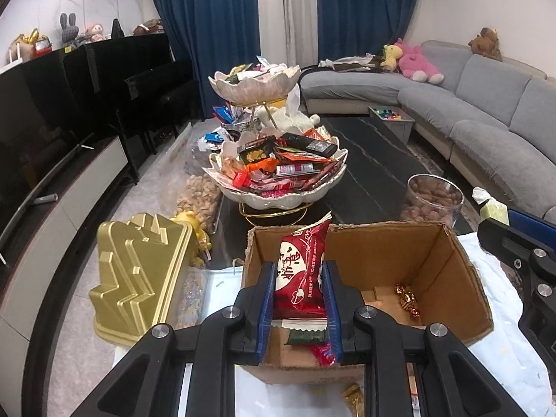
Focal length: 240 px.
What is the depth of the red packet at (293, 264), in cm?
12.0
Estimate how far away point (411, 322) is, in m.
0.290
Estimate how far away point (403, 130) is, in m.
1.517
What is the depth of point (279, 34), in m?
1.862
